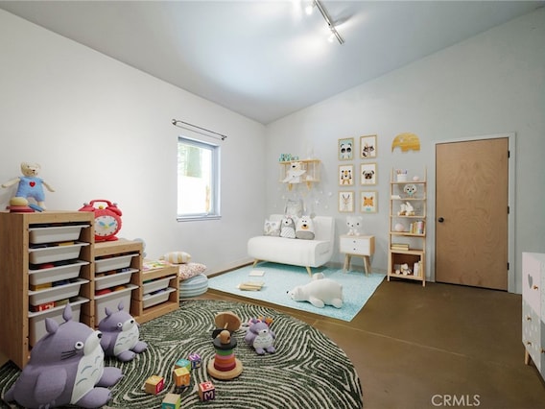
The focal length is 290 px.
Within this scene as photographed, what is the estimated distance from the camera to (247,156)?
4.70 metres

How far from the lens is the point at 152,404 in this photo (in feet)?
4.47

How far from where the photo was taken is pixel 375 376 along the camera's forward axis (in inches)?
65.7

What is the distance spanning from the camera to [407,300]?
3.03m

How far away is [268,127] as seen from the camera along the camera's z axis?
5.19m

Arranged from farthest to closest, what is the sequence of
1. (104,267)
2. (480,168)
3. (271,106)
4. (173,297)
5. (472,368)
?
(271,106), (480,168), (173,297), (104,267), (472,368)

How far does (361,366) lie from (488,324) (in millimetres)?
1423

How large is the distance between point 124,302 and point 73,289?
0.44m

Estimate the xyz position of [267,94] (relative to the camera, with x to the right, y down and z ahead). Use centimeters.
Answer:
(-8, -156, 407)

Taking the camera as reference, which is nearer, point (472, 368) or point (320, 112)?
point (472, 368)

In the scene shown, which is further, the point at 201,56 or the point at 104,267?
the point at 201,56

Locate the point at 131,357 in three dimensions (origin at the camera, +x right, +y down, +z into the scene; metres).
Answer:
(-0.88, 0.95, 1.74)

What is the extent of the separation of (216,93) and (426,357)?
11.7 ft

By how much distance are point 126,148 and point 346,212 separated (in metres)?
3.17

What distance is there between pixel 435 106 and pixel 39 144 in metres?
4.39

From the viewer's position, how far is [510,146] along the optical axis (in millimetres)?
3439

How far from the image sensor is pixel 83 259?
198 cm

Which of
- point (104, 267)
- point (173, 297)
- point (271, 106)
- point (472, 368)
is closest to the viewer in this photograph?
point (472, 368)

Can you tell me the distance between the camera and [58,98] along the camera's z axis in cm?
231

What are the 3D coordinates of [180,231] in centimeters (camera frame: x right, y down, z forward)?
(-113, 34, 349)

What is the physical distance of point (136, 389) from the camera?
147 cm

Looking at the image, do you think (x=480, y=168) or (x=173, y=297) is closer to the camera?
(x=173, y=297)

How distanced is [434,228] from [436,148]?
1.05 m
